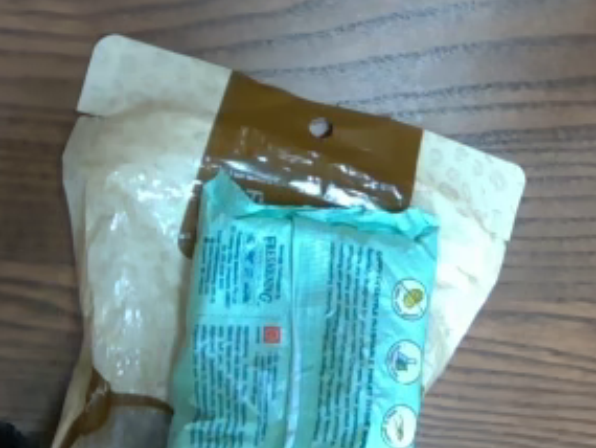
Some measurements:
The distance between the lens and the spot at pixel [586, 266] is 252 mm.
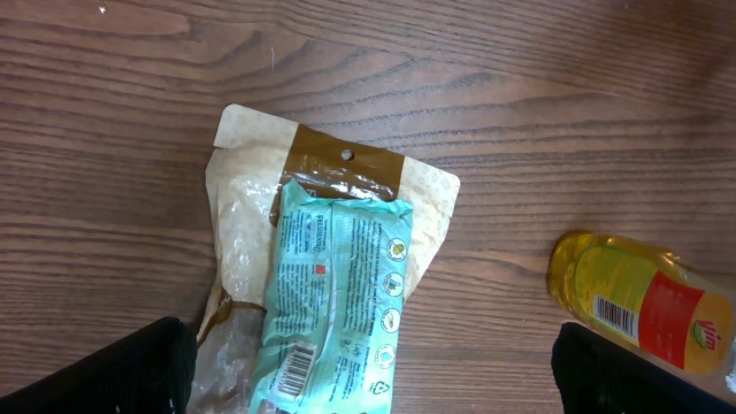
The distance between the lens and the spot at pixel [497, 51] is 243 mm.
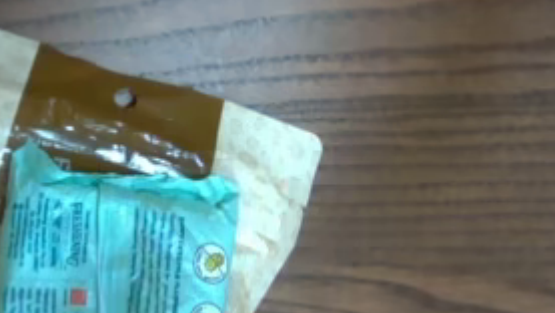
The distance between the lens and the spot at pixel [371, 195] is 267 mm.
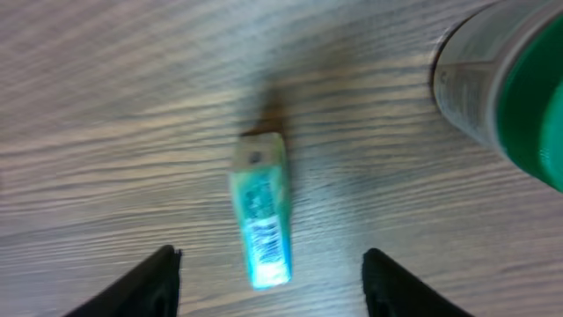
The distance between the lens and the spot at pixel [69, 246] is 236 mm.
